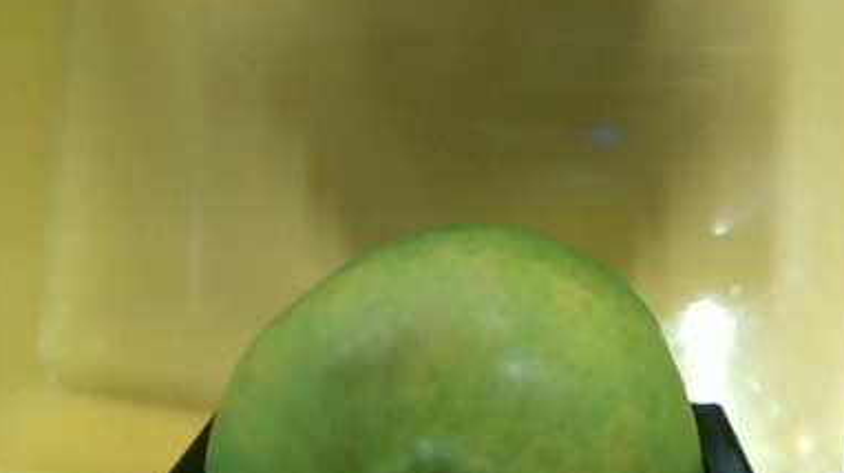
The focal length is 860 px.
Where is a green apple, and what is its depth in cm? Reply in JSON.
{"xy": [456, 458], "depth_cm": 11.1}
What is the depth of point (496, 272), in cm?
12.0
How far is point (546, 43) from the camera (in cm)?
21.1
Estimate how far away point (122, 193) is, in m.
0.224
